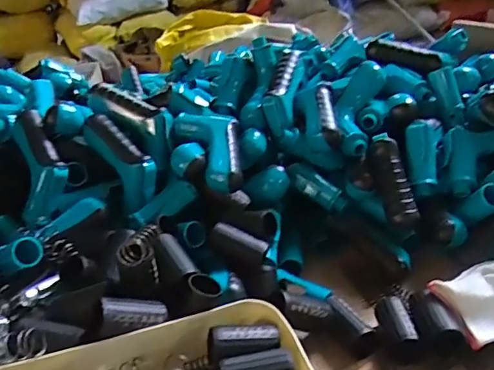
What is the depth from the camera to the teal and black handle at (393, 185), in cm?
55.5
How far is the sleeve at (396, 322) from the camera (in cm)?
47.6
